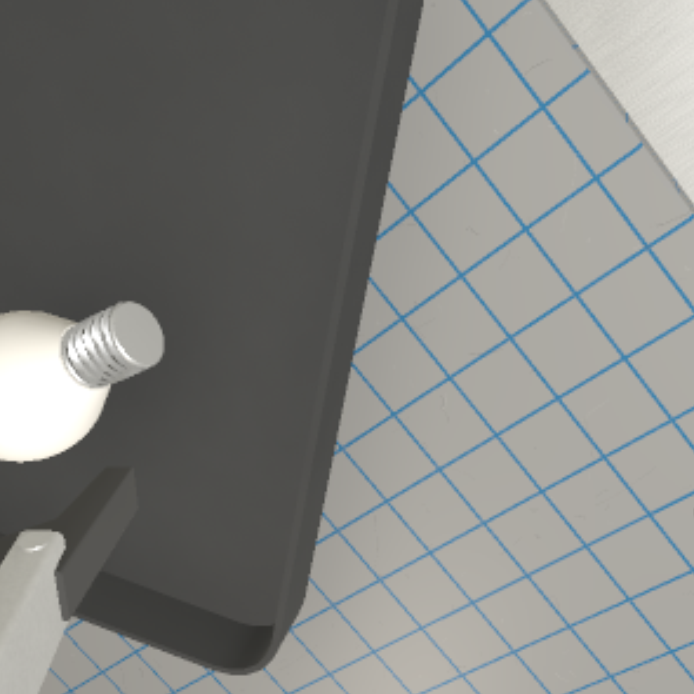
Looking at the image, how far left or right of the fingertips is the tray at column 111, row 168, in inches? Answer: Left: 4.5 in
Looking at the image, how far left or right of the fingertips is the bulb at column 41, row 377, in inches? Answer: Left: 5.3 in
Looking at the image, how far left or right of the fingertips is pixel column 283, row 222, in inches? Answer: Left: 1.9 in
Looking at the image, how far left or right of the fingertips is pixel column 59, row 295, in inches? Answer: Left: 5.8 in
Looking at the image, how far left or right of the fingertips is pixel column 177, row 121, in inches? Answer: Left: 3.4 in
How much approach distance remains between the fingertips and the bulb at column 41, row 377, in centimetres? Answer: 12.7 cm
